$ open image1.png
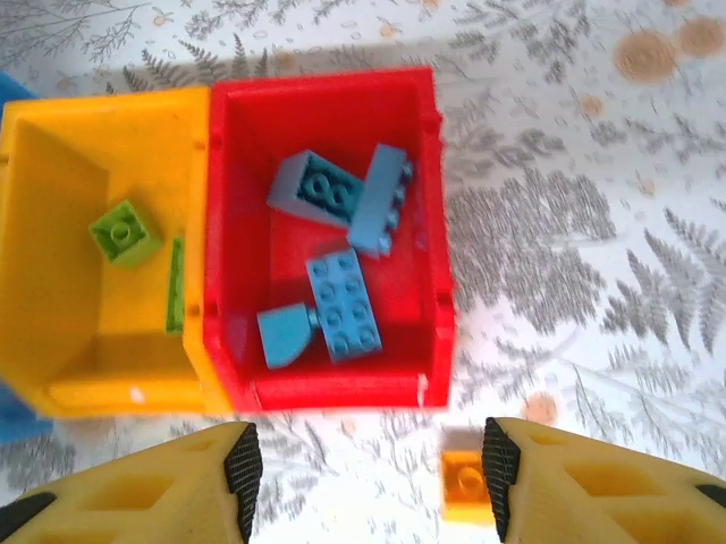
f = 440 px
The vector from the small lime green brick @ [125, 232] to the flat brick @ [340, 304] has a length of 0.15 m.
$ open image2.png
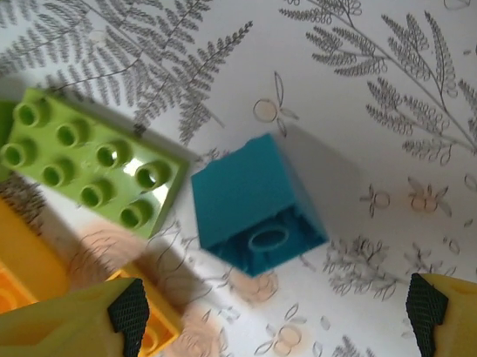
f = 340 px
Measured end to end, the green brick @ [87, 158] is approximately 0.07 m.
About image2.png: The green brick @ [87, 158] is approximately 0.03 m in width.
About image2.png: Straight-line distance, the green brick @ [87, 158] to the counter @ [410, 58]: 0.12 m.
